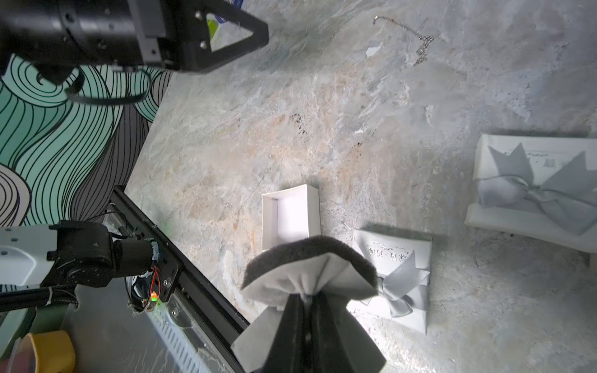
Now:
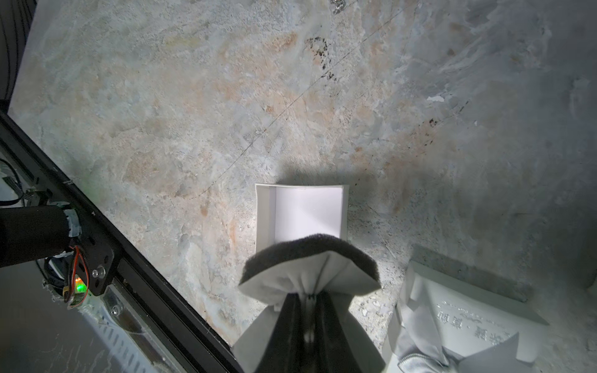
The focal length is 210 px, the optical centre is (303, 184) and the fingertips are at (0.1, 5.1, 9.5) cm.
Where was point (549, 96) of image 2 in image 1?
[415, 117]
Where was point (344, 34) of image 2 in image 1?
[309, 109]
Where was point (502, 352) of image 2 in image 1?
[406, 266]
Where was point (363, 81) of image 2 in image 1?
[320, 130]
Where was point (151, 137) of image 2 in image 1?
[206, 187]
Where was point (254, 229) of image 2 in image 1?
[263, 230]
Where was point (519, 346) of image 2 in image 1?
[415, 259]
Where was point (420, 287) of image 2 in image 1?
[359, 238]
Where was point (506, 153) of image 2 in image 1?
[400, 152]
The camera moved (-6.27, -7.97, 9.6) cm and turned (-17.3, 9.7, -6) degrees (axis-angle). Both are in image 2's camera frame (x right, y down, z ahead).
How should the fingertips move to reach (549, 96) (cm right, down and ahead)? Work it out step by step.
Same point in image 1: (415, 117)
Lens distortion: small
Without the rotation = (415, 117) rotated by (17.3, -9.7, 6) degrees = (395, 58)
Shift in x = 395 − 549 = -154 px
Pixels from centre = 395 − 303 = 92 px
Depth = (focal length × move right − pixels from centre × move ahead) / shift = (210 × (-6.27) − 92 × 9.6) / (-154) = (-1316.7 − 883.2) / (-154) = -2199.9 / (-154) = 14.3 cm
Right of the camera ≈ 16.9 cm
Down from the camera ≈ -5.6 cm
From the fingertips = (right, down, depth) − fingertips = (16.9, -5.6, 14.3) − (0.1, 5.1, 9.5) = (16.8, -10.7, 4.8) cm
If I closed now, would that point be between the fingertips? no
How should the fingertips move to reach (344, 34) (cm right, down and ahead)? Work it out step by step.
Same point in image 1: (309, 109)
Lens distortion: small
Without the rotation = (309, 109) rotated by (17.3, -9.7, 6) degrees = (284, 24)
Shift in x = 284 − 344 = -60 px
Pixels from centre = 284 − 303 = -19 px
Depth = (focal length × move right − pixels from centre × move ahead) / shift = (210 × (-6.27) − (-19) × 9.6) / (-60) = (-1316.7 − (-182.4)) / (-60) = -1134.3 / (-60) = 18.9 cm
Right of the camera ≈ 3.7 cm
Down from the camera ≈ -12.6 cm
From the fingertips = (right, down, depth) − fingertips = (3.7, -12.6, 18.9) − (0.1, 5.1, 9.5) = (3.6, -17.7, 9.4) cm
If I closed now, would that point be between the fingertips? no
